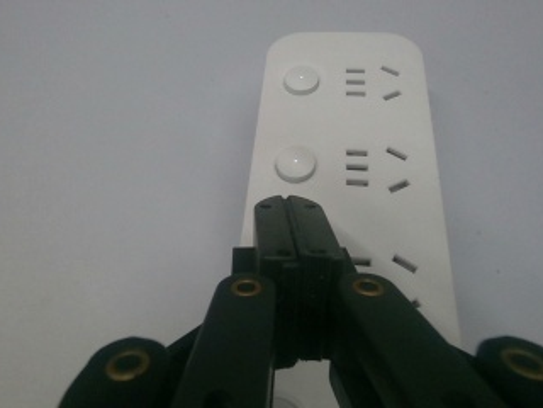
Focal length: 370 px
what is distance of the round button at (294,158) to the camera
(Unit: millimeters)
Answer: 135 mm
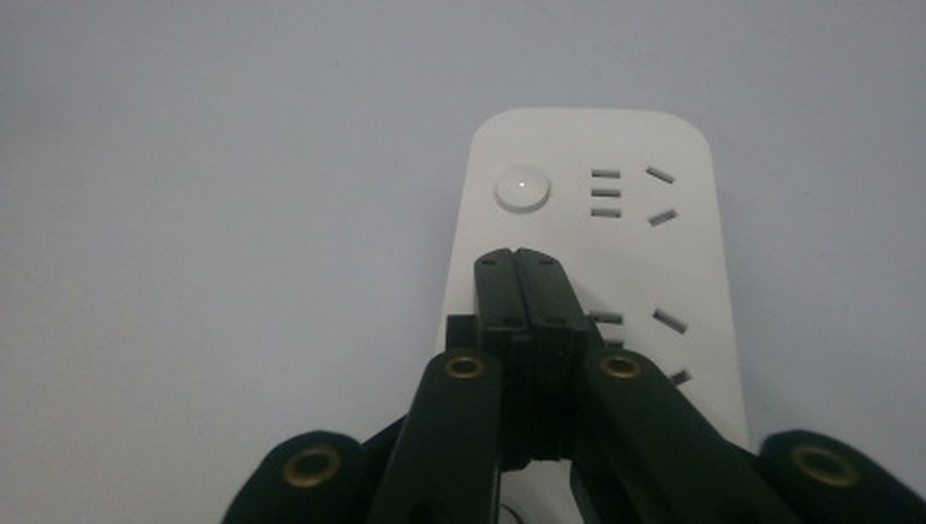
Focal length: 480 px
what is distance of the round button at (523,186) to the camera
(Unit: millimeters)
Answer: 128 mm
